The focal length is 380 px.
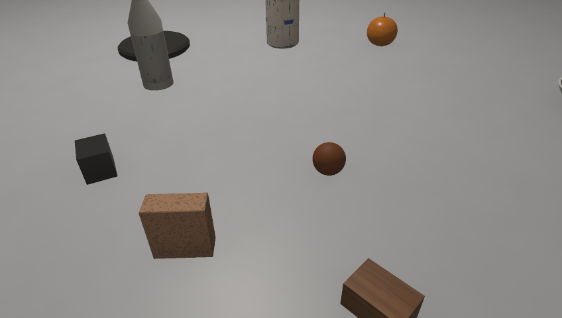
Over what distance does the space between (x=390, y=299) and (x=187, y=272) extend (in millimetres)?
193

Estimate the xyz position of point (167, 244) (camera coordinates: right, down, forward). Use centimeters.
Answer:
(-11.3, 8.5, 37.4)

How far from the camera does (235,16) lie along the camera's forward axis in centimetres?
105.8

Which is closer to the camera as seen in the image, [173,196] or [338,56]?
[173,196]

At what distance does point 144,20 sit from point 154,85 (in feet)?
0.373

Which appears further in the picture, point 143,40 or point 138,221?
point 143,40

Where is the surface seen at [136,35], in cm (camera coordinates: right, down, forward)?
(-24.2, -20.8, 63.4)

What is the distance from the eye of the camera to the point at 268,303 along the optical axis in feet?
1.132

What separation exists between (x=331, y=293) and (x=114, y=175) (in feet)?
1.036

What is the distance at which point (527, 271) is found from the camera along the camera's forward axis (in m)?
0.369

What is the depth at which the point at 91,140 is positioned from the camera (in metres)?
0.491

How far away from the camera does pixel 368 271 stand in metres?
0.335

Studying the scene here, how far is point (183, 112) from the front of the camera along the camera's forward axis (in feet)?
2.056

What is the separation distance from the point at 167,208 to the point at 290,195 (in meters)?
0.162

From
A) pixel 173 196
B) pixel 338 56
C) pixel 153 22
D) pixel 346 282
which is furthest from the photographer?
pixel 338 56

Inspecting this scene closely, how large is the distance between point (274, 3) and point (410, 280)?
0.636 meters

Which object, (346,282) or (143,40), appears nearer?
(346,282)

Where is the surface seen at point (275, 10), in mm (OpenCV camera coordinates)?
(-12, -317, 803)

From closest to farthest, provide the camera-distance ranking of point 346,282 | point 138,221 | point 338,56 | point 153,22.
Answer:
point 346,282
point 138,221
point 153,22
point 338,56

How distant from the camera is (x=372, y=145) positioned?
1.788 feet

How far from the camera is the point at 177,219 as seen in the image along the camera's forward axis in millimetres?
353

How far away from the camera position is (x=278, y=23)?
2.684 ft

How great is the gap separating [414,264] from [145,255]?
0.275m
